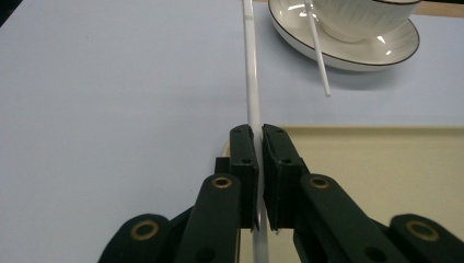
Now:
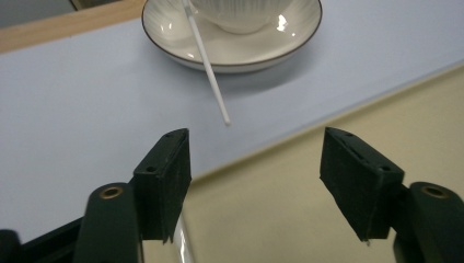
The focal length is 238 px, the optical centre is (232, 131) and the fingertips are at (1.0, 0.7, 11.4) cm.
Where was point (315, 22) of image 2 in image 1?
[411, 50]
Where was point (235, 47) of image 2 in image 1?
[334, 49]
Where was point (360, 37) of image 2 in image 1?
[442, 78]
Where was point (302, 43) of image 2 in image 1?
[395, 62]
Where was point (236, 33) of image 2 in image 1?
[336, 38]
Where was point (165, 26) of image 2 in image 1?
[281, 14]
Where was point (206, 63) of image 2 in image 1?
[317, 46]
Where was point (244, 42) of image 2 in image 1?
[341, 48]
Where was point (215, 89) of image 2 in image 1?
[321, 65]
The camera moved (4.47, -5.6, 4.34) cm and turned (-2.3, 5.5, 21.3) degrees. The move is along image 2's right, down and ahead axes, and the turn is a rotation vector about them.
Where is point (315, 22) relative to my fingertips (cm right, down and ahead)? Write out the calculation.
Match in image 1: (411, 50)
Lens distortion: small
Corrected for the turn = (411, 50) rotated by (2.3, -5.5, -21.3) degrees = (340, -9)
Parallax in y = -9 - 22 = -31 px
Pixels from centre = -9 - 131 = -140 px
Depth = (focal length * move down - pixels from centre * move ahead) / parallax = (238 * (-5.6) - (-140) * 4.34) / (-31) = (-1332.8 - (-607.6)) / (-31) = -725.2 / (-31) = 23.4 cm
Right of the camera = (x - centre x) * depth / focal length = (315 - 232) * 23.4 / 238 = 8.2 cm
Down from the camera = (y - centre y) * depth / focal length = (22 - 131) * 23.4 / 238 = -10.7 cm
Offset = (right, down, depth) - fingertips = (8.2, -10.7, 23.4) - (1.0, 0.7, 11.4) = (7.2, -11.4, 12.0) cm
Would closing now pinch that exact spot? no
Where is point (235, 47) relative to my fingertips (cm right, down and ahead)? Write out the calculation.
Match in image 1: (334, 49)
Lens distortion: small
Corrected for the turn = (334, 49) rotated by (2.3, -5.5, -21.3) degrees = (272, 14)
Parallax in x = 272 - 235 = 37 px
Pixels from centre = 272 - 232 = 40 px
Depth = (focal length * move right - pixels from centre * move ahead) / parallax = (238 * 4.47 - 40 * 4.34) / 37 = (1063.86 - 173.6) / 37 = 890.26 / 37 = 24.1 cm
Right of the camera = (x - centre x) * depth / focal length = (235 - 232) * 24.1 / 238 = 0.3 cm
Down from the camera = (y - centre y) * depth / focal length = (47 - 131) * 24.1 / 238 = -8.5 cm
Offset = (right, down, depth) - fingertips = (0.3, -8.5, 24.1) - (1.0, 0.7, 11.4) = (-0.7, -9.2, 12.7) cm
Would closing now pinch that exact spot? no
